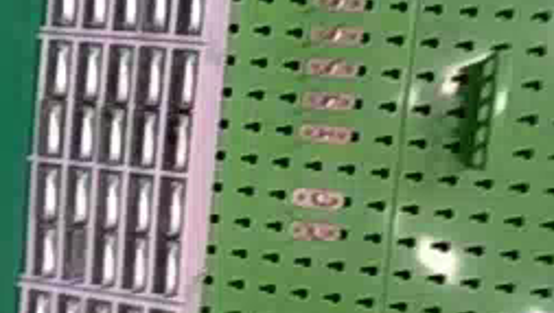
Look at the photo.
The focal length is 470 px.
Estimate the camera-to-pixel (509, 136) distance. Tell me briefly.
About 711 millimetres.

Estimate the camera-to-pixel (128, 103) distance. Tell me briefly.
About 583 millimetres.

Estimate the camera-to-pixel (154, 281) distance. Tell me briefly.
About 585 millimetres.

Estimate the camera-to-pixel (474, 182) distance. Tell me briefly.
About 717 millimetres.

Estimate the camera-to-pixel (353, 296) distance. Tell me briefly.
About 727 millimetres.

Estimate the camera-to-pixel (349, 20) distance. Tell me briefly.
About 718 millimetres.

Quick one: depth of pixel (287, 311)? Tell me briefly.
That's 732 millimetres.

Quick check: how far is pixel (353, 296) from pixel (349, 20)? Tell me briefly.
Approximately 415 millimetres.

